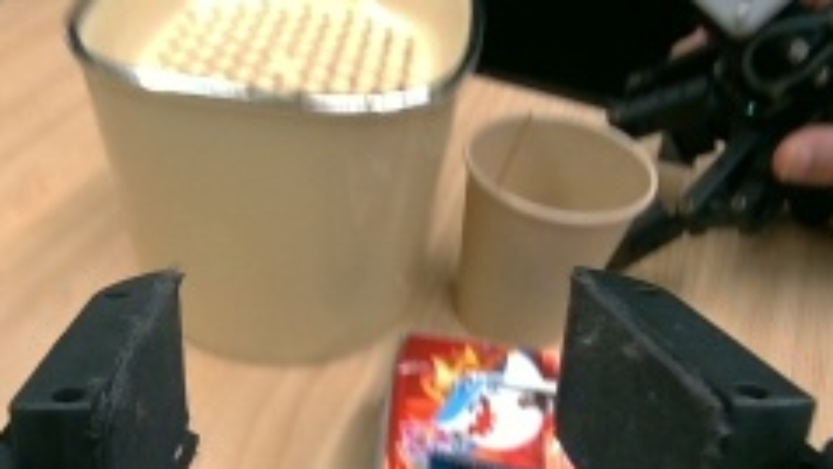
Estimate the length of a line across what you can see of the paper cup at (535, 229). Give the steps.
Actual size ≈ 6.1 cm
Opposite edges: (462, 222), (619, 239)
Size in the image = √((619 − 462)² + (239 − 222)²) = 158 px
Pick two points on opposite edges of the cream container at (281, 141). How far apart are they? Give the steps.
Actual size ≈ 12.1 cm
Opposite edges: (106, 147), (446, 147)
Size in the image = 446 − 106 = 340 px
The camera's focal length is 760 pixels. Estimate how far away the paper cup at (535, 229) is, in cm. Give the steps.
Depth = focal length × actual size ÷ size in the image = 760 × 6.1 ÷ 158 = 29.3 cm
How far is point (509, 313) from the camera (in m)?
0.323
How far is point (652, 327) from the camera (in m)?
0.091
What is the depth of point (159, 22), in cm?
30.9
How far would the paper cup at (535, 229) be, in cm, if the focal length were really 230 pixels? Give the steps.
Depth = focal length × actual size ÷ size in the image = 230 × 6.1 ÷ 158 = 8.9 cm
